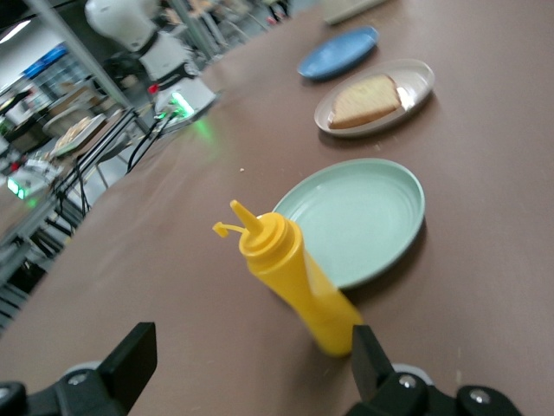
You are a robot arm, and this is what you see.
> Gripper needs to face the yellow squeeze bottle. What's the shift across and up/down?
Move the gripper 0.7 centimetres to the right and 3.4 centimetres up.
> Please estimate how far the yellow squeeze bottle lies ahead of the gripper tips along its pointing axis.
Approximately 5.5 centimetres.
